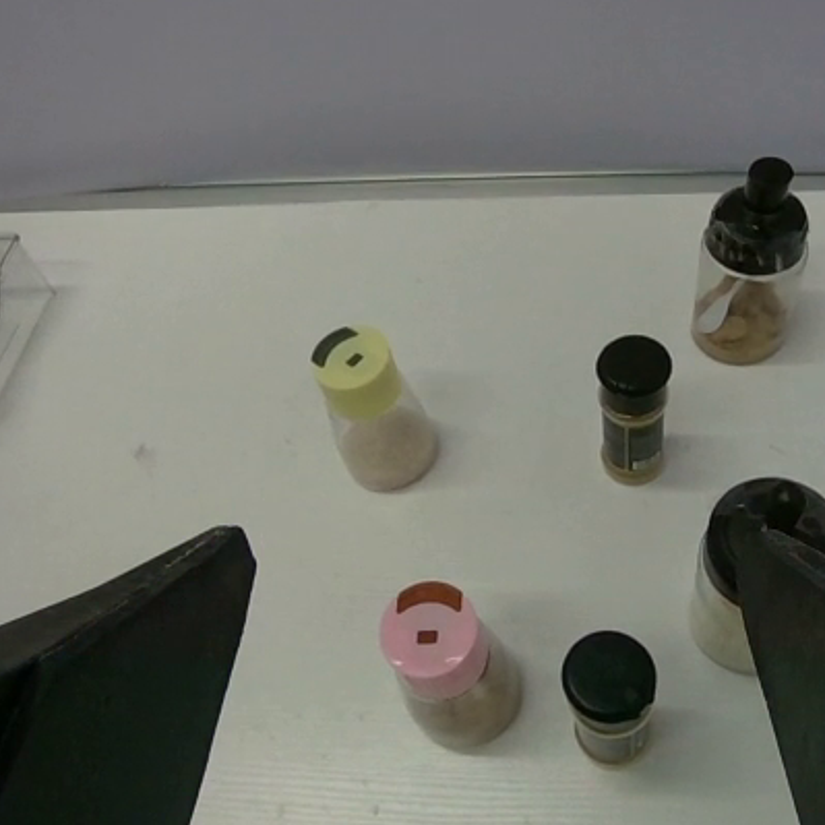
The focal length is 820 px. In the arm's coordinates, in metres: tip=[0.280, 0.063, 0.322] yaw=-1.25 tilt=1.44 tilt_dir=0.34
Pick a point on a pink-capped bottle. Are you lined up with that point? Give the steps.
Pink-capped bottle: pixel (457, 675)
Going straight down, the gripper lands at: (576, 815)
Gap right in the image: about -0.046 m
Gap up in the image: about 0.045 m
Image right, in the arm's axes = (cos(yaw), sin(yaw)) = (cos(-1.25), sin(-1.25)) = (0.315, -0.949)
Image up, in the arm's axes = (-sin(yaw), cos(yaw)) = (0.949, 0.315)
Move = gap right * image right + gap up * image up = -0.046 * (0.315, -0.949) + 0.045 * (0.949, 0.315) = (0.028, 0.058) m
Goal = tip + move = (0.280, 0.063) + (0.028, 0.058) = (0.308, 0.121) m
Distance to move = sqrt(0.028^2 + 0.058^2) = 0.064 m
Lined up (within 0.02 m)? 0.064 >= 0.02, so no
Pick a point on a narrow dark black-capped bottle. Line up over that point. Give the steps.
Narrow dark black-capped bottle: pixel (631, 364)
Going straight down, the gripper lands at: (576, 815)
Gap right in the image: about 0.045 m
Gap up in the image: about 0.208 m
Image right, in the arm's axes = (cos(yaw), sin(yaw)) = (cos(-1.25), sin(-1.25)) = (0.315, -0.949)
Image up, in the arm's axes = (-sin(yaw), cos(yaw)) = (0.949, 0.315)
Move = gap right * image right + gap up * image up = 0.045 * (0.315, -0.949) + 0.208 * (0.949, 0.315) = (0.212, 0.023) m
Goal = tip + move = (0.280, 0.063) + (0.212, 0.023) = (0.492, 0.086) m
Distance to move = sqrt(0.212^2 + 0.023^2) = 0.213 m
Lined up to begin with (within 0.02 m)? 0.213 >= 0.02, so no
